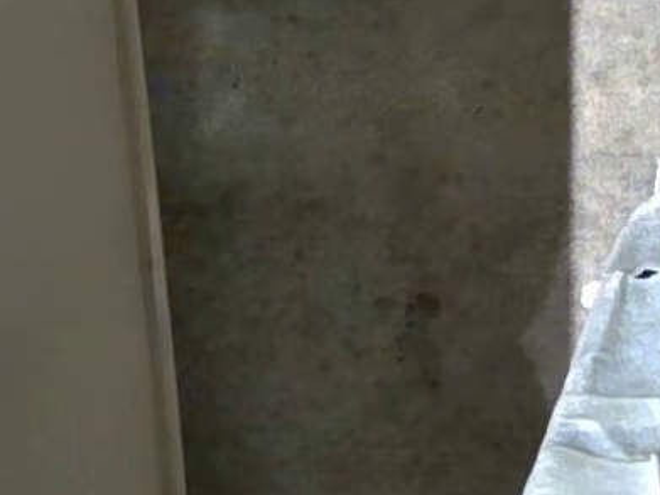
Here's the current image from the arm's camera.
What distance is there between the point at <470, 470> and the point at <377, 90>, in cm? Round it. 19 centimeters
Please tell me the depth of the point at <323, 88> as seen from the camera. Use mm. 510 millimeters
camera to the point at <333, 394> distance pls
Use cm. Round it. 54 centimeters
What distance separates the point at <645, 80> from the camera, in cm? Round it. 47 centimeters
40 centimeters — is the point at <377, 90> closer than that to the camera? no
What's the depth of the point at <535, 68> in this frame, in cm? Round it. 48 centimeters
